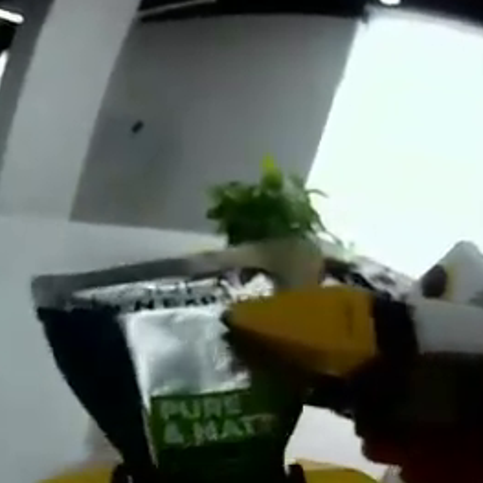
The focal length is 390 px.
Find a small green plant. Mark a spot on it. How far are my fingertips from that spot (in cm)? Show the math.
Where the fingertips would meet: at (186, 450), depth ≈ 12.4 cm
Small green plant: at (269, 210), depth ≈ 104.7 cm
Ahead = object depth − fingertip depth = 104.7 − 12.4 = 92.3 cm
Right of the fingertips ≈ 21.0 cm
Down from the fingertips ≈ -29.9 cm
Distance = √(ahead² + right² + down²) = √(92.3² + 21.0² + (-29.9)²) = 99.3 cm
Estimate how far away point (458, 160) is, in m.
1.810
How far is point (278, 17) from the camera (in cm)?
234.6
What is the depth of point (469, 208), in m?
1.810
